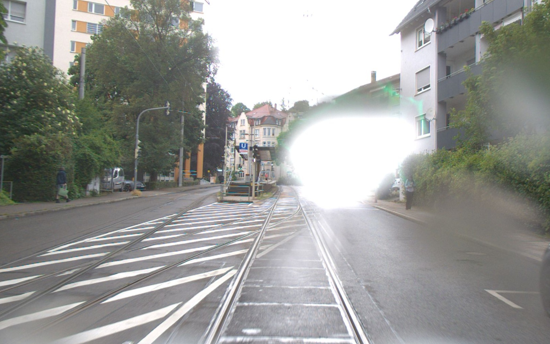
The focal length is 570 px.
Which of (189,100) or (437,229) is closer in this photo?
(437,229)

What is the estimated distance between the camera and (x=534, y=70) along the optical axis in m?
19.5

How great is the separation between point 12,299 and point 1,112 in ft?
88.8

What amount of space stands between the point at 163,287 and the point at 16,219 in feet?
47.2

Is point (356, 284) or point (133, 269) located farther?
point (133, 269)

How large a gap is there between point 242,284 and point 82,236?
23.9 feet

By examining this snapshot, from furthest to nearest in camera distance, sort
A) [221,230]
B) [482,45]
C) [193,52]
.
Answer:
1. [193,52]
2. [482,45]
3. [221,230]

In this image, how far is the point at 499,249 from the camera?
13104mm

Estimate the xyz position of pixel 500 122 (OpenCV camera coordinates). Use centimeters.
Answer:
(916, -191, 2294)

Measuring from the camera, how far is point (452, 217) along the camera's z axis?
2251 centimetres

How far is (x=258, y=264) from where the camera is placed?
1006cm

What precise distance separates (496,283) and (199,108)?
2336 inches

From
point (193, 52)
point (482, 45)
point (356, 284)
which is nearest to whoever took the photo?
point (356, 284)

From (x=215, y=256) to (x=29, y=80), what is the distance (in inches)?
976

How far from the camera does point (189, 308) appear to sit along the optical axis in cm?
665

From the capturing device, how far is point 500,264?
35.6ft

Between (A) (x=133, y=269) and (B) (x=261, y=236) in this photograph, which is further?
(B) (x=261, y=236)

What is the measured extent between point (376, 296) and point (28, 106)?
28144 millimetres

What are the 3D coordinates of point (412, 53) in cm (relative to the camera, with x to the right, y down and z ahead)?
(905, -742, 3719)

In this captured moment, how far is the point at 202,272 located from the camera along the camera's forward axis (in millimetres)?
9106

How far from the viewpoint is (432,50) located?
34.6 m

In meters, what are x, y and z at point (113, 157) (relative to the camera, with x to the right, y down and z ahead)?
(-10.12, -0.86, 35.91)

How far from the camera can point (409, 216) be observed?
23304 millimetres
